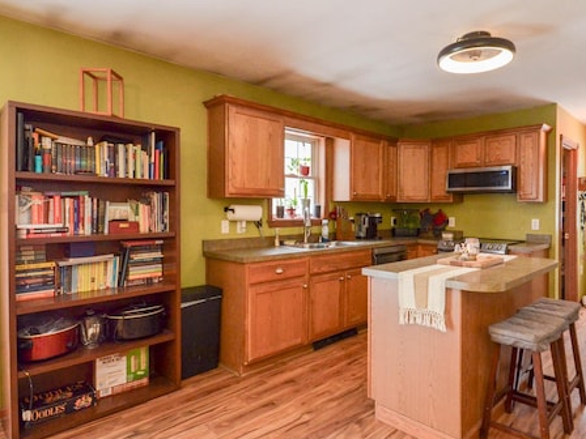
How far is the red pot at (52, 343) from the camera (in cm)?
233.4
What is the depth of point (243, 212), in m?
3.539
